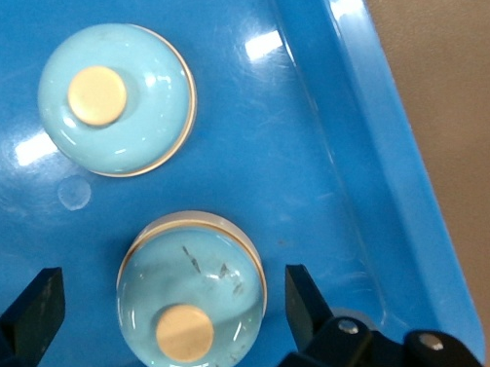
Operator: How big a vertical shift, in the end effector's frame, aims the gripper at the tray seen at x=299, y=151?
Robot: 5.2 centimeters up.
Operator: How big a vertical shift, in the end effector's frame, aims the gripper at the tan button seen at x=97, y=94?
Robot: 7.7 centimeters up.
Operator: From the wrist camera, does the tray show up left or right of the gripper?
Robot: Right.
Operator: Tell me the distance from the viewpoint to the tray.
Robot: ~16.8 centimeters.
